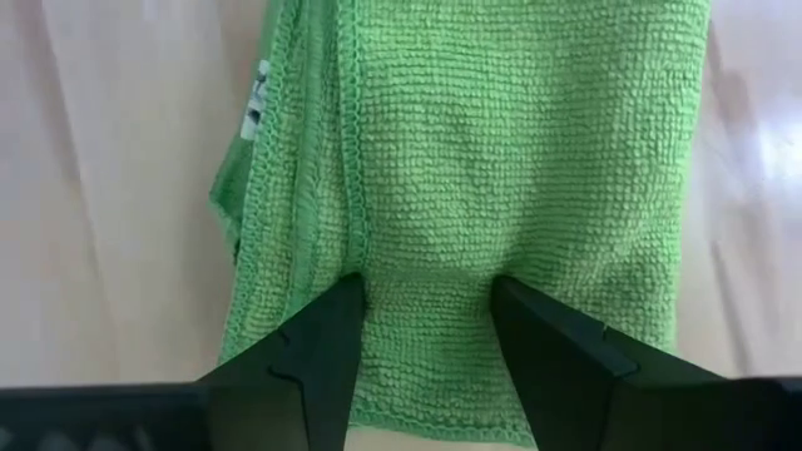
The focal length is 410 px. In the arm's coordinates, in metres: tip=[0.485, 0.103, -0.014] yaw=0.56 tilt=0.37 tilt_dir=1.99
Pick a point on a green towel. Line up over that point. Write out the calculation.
Green towel: pixel (471, 144)
Going straight down, the gripper lands at: (438, 294)
Offset right in the picture: about 0.005 m
Offset up in the picture: about 0.037 m
Picture right, in the arm's axes = (cos(yaw), sin(yaw)) = (cos(0.56), sin(0.56)) = (0.847, 0.531)
Picture up, in the arm's axes = (-sin(yaw), cos(yaw)) = (-0.531, 0.847)
Move = offset right * picture right + offset up * picture up = 0.005 * (0.847, 0.531) + 0.037 * (-0.531, 0.847) = (-0.015, 0.034) m
Goal = tip + move = (0.485, 0.103) + (-0.015, 0.034) = (0.470, 0.137) m
Length of the move = sqrt((-0.015)^2 + 0.034^2) = 0.037 m
Already lined up (within 0.02 m)? 0.037 >= 0.02, so no
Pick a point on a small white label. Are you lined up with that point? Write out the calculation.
Small white label: pixel (257, 100)
Going straight down, the gripper lands at: (438, 294)
Offset right in the picture: about -0.044 m
Offset up in the picture: about 0.046 m
Picture right, in the arm's axes = (cos(yaw), sin(yaw)) = (cos(0.56), sin(0.56)) = (0.847, 0.531)
Picture up, in the arm's axes = (-sin(yaw), cos(yaw)) = (-0.531, 0.847)
Move = offset right * picture right + offset up * picture up = -0.044 * (0.847, 0.531) + 0.046 * (-0.531, 0.847) = (-0.062, 0.016) m
Goal = tip + move = (0.485, 0.103) + (-0.062, 0.016) = (0.423, 0.119) m
Length of the move = sqrt((-0.062)^2 + 0.016^2) = 0.064 m
Lined up (within 0.02 m)? 0.064 >= 0.02, so no
